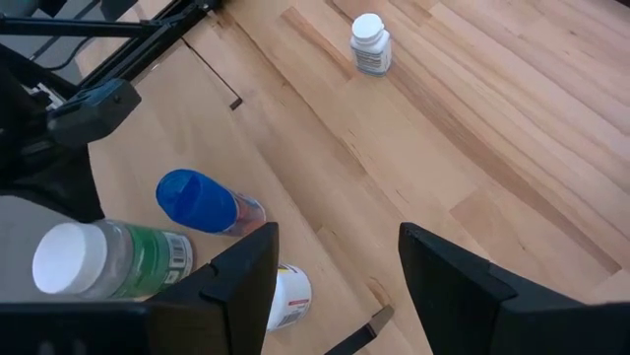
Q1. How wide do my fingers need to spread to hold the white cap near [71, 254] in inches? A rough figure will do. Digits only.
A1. 2

